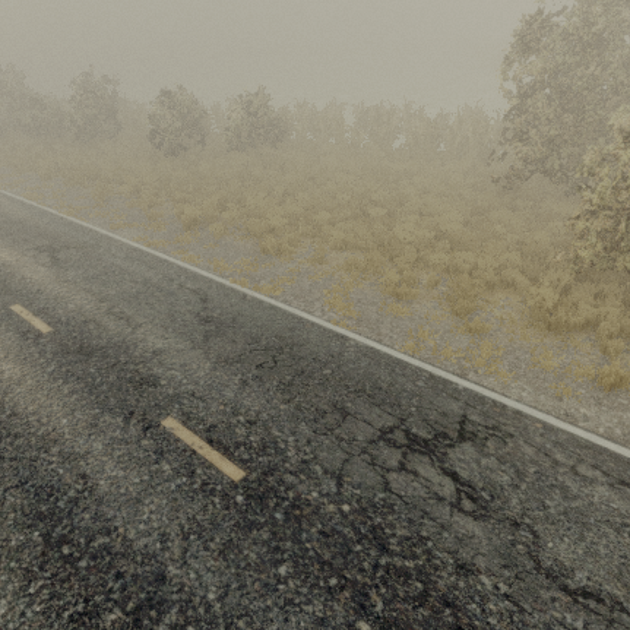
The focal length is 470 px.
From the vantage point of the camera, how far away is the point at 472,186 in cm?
1692

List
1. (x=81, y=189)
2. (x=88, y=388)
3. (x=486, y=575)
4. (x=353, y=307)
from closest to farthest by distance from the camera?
(x=486, y=575) → (x=88, y=388) → (x=353, y=307) → (x=81, y=189)

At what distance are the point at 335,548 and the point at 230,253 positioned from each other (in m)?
9.32

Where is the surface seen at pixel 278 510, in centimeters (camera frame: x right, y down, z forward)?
(-44, 239, 558)

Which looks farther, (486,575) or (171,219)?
(171,219)

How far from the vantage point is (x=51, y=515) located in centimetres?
581

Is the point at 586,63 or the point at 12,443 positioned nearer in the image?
the point at 12,443

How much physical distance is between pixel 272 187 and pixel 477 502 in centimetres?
1489

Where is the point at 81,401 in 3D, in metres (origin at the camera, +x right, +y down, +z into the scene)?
(-3.77, 1.41, 7.61)

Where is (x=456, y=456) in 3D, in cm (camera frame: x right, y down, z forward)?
(191, 192, 615)

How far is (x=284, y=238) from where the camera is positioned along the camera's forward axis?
1281 cm

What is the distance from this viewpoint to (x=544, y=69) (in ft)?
40.3

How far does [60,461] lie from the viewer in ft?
21.5

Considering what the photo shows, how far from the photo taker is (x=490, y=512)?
5.38 meters

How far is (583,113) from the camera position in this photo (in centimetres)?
1286

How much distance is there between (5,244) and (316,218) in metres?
8.94

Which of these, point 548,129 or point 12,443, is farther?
point 548,129

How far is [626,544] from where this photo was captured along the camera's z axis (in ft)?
16.2

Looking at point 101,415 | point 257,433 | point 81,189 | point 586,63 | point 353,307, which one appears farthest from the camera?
point 81,189

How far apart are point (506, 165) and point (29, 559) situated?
710 inches

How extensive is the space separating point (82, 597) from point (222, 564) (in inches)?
58.6
